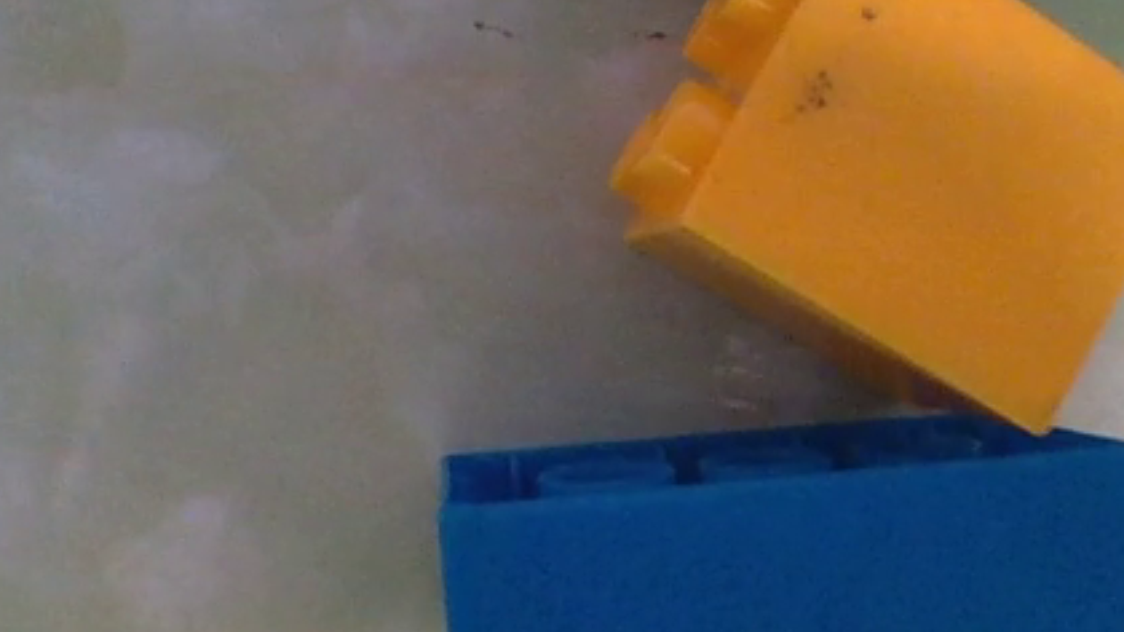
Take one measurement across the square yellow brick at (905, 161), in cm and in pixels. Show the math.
Real size ≈ 4.6 cm
Edge pixels: (691, 36), (1122, 287)
Size in pixels = √((1122 - 691)² + (287 - 36)²) = 499 px
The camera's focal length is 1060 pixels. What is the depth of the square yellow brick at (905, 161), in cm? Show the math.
Depth = focal length · real size / size in pixels = 1060 · 4.6 / 499 = 9.8 cm
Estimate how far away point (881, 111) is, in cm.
8.8
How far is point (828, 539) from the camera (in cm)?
9.1
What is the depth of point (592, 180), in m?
0.115
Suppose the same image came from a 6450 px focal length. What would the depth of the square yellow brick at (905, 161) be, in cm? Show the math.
Depth = focal length · real size / size in pixels = 6450 · 4.6 / 499 = 59.5 cm
